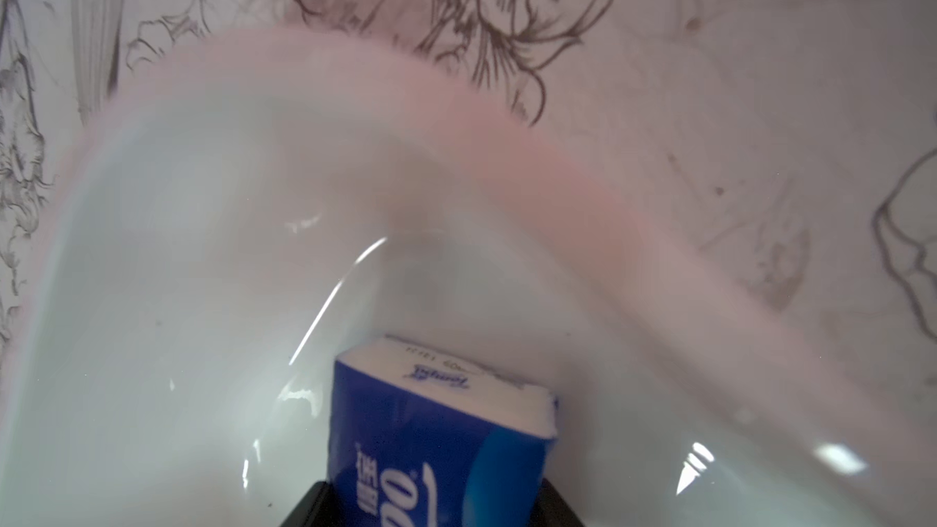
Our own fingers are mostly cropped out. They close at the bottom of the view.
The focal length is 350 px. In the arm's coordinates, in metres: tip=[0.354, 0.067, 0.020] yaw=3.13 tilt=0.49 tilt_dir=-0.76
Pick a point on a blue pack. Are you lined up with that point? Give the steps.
Blue pack: pixel (424, 427)
Going straight down, the gripper lands at: (431, 500)
Error right in the picture ≈ 0.004 m
Error up in the picture ≈ 0.027 m
Picture right, in the arm's axes = (cos(yaw), sin(yaw)) = (cos(3.13), sin(3.13)) = (-1.000, 0.012)
Picture up, in the arm's axes = (-sin(yaw), cos(yaw)) = (-0.012, -1.000)
Move = error right × picture right + error up × picture up = 0.004 × (-1.000, 0.012) + 0.027 × (-0.012, -1.000) = (-0.004, -0.027) m
New position = tip + move = (0.354, 0.067) + (-0.004, -0.027) = (0.350, 0.040) m
Distance to move = √((-0.004)² + (-0.027)²) = 0.027 m
Lined up (within 0.02 m)? 0.027 ≥ 0.02, so no
